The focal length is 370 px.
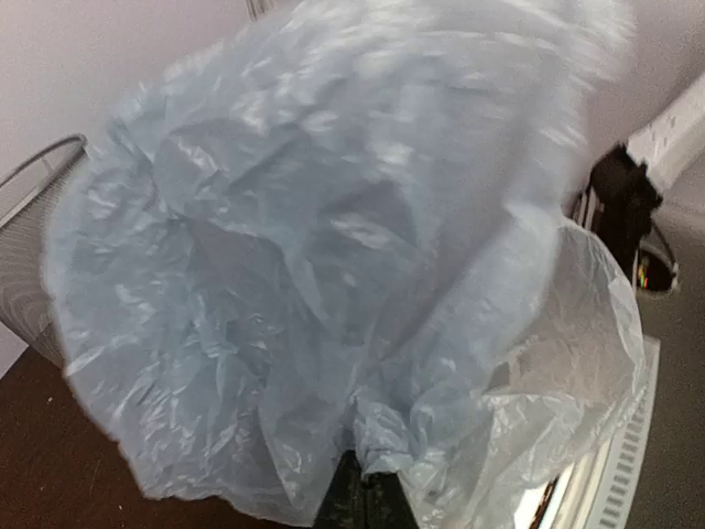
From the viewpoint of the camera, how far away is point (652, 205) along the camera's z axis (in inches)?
12.90

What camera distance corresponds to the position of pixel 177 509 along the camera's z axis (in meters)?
0.29

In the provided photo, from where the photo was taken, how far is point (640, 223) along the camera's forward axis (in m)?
0.35

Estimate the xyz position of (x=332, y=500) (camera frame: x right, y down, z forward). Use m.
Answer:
(-0.006, 0.047, 0.067)

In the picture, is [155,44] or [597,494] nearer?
[597,494]

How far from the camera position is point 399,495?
69mm

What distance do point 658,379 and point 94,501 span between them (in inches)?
24.87

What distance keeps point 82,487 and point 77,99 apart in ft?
1.95

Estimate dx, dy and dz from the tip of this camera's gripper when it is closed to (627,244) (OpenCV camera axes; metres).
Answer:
(0.329, -0.093, 0.287)

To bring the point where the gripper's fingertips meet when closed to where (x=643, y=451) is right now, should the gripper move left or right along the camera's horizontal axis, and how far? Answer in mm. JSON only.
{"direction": "right", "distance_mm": 263}

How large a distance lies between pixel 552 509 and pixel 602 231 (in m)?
0.33

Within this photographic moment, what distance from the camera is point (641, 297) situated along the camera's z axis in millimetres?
364

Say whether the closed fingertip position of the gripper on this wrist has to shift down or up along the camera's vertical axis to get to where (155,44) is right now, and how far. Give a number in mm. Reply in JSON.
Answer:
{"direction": "up", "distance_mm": 494}

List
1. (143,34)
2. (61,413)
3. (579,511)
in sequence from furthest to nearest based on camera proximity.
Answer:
(143,34), (61,413), (579,511)

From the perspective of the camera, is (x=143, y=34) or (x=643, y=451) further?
(x=143, y=34)

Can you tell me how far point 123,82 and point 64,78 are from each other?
0.12 metres

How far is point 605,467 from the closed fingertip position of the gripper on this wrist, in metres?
0.30

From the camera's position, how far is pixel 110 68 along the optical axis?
0.49 m

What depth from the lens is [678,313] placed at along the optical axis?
0.34m

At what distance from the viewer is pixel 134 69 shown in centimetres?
52.6

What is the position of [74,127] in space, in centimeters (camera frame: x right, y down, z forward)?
(-49.6, -25.6, 47.2)

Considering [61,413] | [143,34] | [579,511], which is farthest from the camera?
[143,34]

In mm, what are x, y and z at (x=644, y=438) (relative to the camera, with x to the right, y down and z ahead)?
(270, 154, 259)

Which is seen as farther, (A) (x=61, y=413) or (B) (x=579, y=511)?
(A) (x=61, y=413)

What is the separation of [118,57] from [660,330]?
917mm

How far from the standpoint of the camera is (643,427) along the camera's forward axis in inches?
10.50

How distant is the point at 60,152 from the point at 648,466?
2.946 feet
